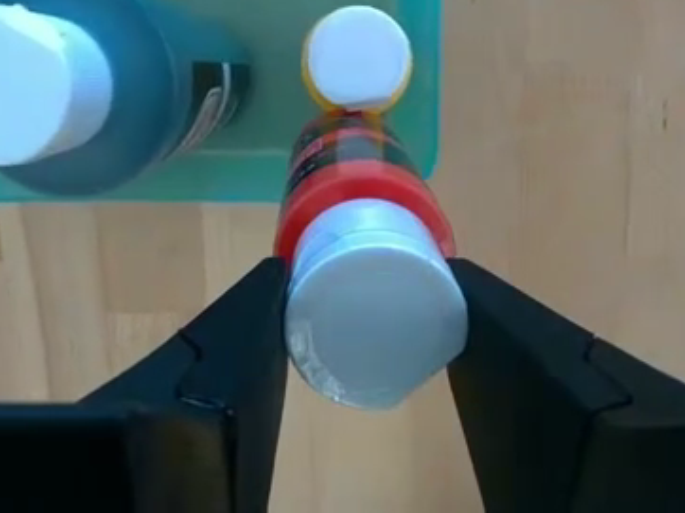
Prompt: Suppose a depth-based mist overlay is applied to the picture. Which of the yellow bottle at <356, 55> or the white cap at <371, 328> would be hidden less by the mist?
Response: The white cap.

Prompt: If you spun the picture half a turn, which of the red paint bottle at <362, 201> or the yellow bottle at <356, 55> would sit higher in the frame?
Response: The red paint bottle.

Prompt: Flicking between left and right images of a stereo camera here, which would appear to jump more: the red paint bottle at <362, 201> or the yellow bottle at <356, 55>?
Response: The red paint bottle.

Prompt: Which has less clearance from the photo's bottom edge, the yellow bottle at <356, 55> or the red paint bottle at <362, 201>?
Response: The red paint bottle.

